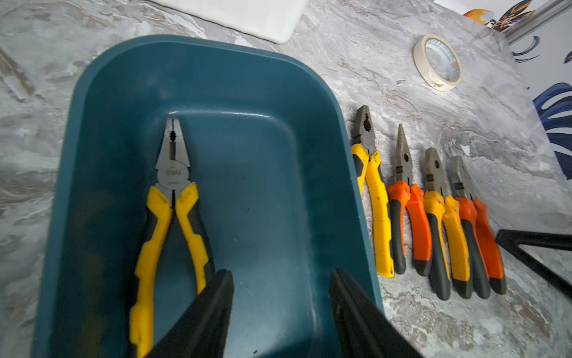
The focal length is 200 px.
Operator: To make 'the tape roll located at 432,41 is ___ the camera than the pliers located at 366,154' false, which would you put in the blank, closer to or farther from?
Robot: closer to
Operator: If the camera were focused on the pliers located at 366,154, would switching to the tape roll located at 432,41 mean focusing nearer?
Robot: no
Operator: In an upside-down mirrored copy of this picture, flipped only top to bottom, which half holds the tape roll located at 432,41: right or left?
Robot: right
